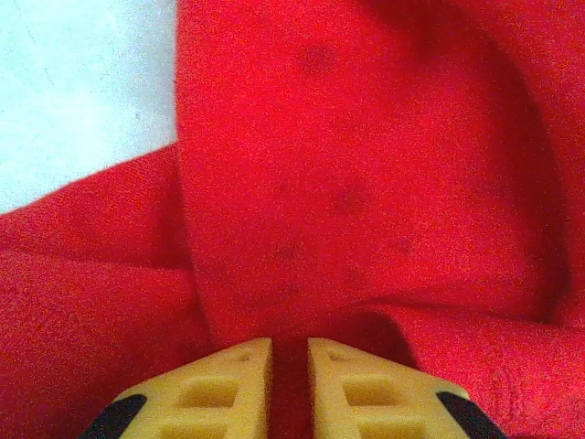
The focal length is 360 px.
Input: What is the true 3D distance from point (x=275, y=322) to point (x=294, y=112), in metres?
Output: 0.059 m
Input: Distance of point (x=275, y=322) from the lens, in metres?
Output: 0.098 m
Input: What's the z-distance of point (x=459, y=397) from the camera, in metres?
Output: 0.062 m
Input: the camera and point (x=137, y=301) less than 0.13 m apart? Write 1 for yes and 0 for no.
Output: 1
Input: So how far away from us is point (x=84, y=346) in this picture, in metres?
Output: 0.085 m
